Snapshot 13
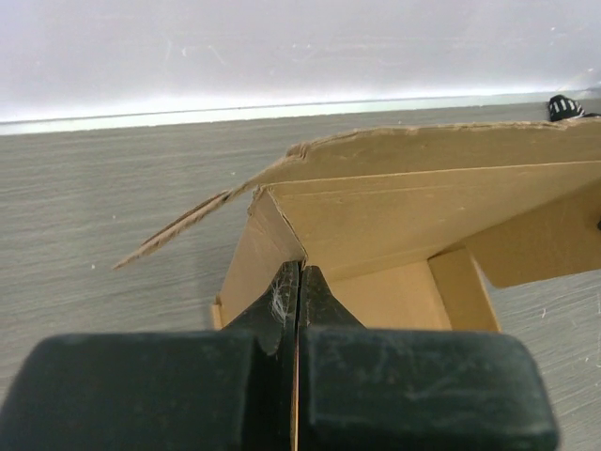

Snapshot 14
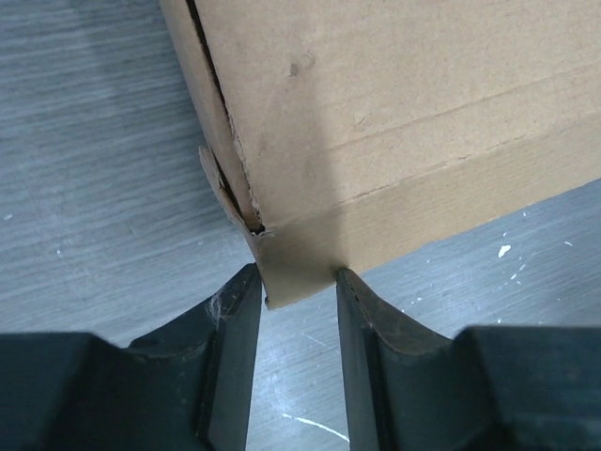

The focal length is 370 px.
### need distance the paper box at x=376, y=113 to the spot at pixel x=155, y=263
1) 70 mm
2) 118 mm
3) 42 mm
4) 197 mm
2) 118 mm

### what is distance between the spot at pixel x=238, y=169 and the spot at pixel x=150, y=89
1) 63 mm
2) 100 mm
1) 63 mm

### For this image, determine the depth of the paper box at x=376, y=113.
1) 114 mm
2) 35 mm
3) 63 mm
1) 114 mm

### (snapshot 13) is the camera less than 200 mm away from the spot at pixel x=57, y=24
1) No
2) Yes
1) No

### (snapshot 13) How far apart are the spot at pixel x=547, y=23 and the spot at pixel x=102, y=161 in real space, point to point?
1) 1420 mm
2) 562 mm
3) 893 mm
2) 562 mm

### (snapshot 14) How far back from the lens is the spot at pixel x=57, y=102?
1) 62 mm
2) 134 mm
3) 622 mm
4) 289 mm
2) 134 mm

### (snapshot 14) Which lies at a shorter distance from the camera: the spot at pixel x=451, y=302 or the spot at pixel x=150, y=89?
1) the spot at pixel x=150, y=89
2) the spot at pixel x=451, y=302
1) the spot at pixel x=150, y=89

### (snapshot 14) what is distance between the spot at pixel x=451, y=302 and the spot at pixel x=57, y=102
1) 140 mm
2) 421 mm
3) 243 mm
3) 243 mm

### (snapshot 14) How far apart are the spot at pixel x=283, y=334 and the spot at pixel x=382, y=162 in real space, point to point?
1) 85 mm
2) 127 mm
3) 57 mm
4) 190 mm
2) 127 mm

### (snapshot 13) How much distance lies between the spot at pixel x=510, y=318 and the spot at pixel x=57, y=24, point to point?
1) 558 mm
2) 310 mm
1) 558 mm

